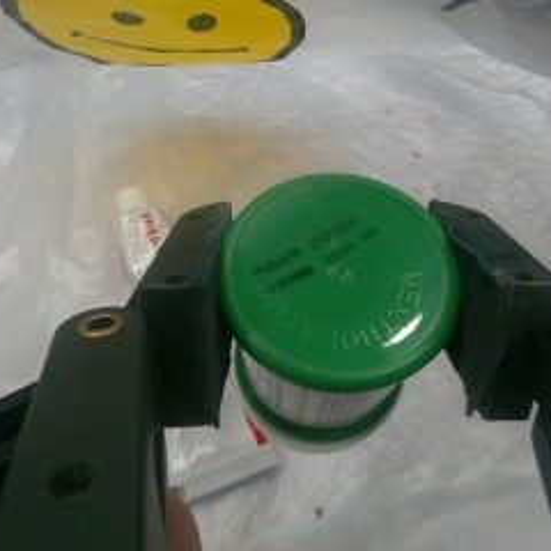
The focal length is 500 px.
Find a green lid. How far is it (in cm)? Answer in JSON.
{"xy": [338, 281], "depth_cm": 7.5}
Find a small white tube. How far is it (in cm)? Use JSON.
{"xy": [138, 230], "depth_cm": 20.2}
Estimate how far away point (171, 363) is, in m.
0.072
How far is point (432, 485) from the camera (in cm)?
16.3
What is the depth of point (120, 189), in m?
0.232
